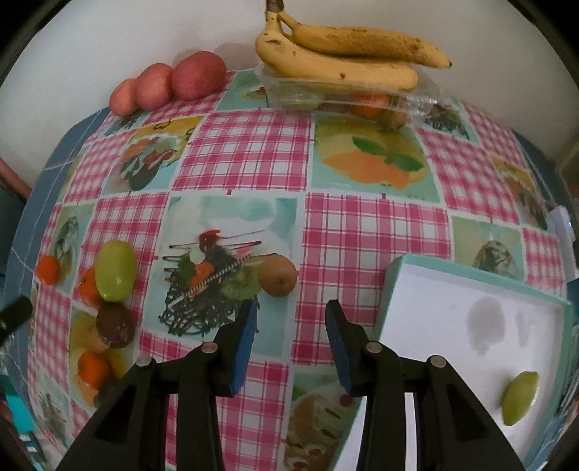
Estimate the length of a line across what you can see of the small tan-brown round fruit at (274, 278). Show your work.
Actual span ≈ 2.5 cm
Edges: (264, 291), (290, 260)
Apparent span = √((290 − 264)² + (291 − 260)²) = 40 px
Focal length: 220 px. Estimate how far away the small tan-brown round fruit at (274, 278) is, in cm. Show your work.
Distance = focal length × actual span ÷ apparent span = 220 × 2.5 ÷ 40 = 13.8 cm
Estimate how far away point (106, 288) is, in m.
0.126
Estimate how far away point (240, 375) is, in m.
0.070
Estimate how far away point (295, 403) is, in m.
0.121
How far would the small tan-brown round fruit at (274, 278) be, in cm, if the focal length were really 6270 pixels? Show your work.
Distance = focal length × actual span ÷ apparent span = 6270 × 2.5 ÷ 40 = 391.9 cm
